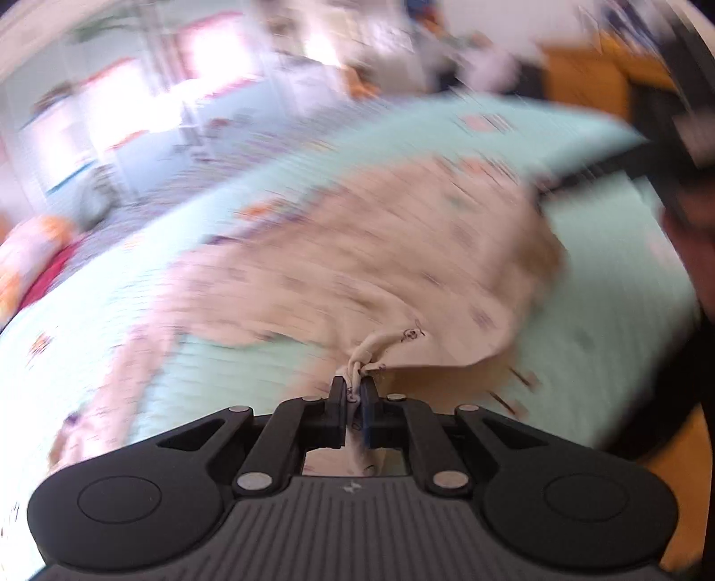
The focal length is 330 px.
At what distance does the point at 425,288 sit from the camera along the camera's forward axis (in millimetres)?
263

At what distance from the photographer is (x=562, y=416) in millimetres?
166

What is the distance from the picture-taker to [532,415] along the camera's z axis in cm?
17.4

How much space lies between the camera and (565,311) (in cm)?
22.4

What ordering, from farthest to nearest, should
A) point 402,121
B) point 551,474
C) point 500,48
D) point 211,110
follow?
1. point 211,110
2. point 500,48
3. point 402,121
4. point 551,474

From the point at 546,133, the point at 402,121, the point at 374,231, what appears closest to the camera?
the point at 374,231

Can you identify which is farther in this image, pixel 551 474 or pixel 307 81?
pixel 307 81

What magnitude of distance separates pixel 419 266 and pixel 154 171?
246.0 centimetres

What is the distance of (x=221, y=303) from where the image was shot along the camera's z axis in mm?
338

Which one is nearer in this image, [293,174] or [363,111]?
[293,174]

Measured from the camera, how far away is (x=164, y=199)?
107.3cm

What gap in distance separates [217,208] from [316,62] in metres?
2.12

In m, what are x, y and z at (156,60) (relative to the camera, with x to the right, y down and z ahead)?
(-1.376, -1.709, 1.552)

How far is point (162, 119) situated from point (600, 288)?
2.58 m

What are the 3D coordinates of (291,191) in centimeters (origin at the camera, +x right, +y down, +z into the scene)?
(-12.0, -21.9, 61.9)

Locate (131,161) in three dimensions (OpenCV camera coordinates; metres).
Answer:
(-1.606, -1.029, 1.862)

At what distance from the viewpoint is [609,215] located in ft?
0.98

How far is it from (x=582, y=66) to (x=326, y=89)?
6.192ft

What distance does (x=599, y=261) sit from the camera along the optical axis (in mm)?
252

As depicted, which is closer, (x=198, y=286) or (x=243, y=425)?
(x=243, y=425)

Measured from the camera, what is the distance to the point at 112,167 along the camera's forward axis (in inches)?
71.03

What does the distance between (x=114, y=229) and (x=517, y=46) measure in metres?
2.50

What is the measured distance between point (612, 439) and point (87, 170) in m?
2.82
